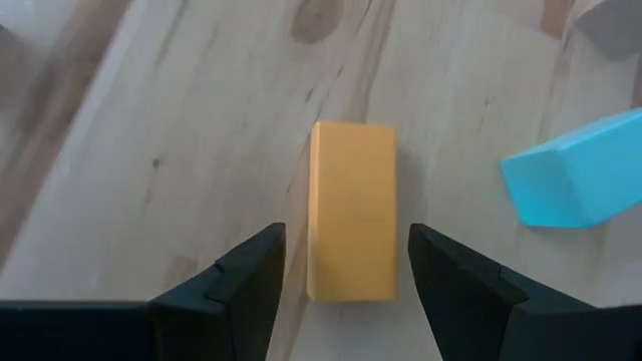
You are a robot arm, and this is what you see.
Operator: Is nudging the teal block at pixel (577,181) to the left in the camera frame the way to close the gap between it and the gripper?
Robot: yes
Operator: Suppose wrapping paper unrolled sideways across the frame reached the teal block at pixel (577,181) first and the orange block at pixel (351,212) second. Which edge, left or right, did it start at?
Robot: right
